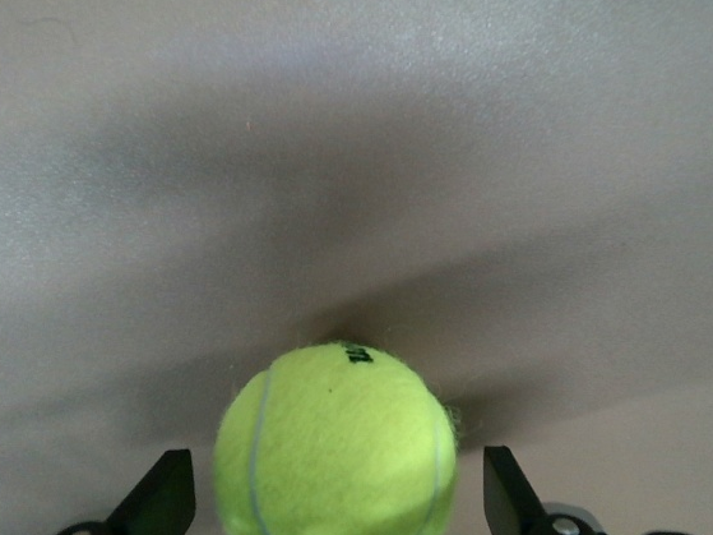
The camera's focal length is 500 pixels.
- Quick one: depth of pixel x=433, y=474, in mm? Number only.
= 122
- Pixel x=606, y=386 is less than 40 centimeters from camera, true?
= Yes
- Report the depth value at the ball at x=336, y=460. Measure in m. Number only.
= 0.115
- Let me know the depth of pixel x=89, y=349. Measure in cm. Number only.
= 16.5
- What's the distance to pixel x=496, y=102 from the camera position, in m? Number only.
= 0.135
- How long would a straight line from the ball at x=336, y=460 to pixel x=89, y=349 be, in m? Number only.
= 0.099
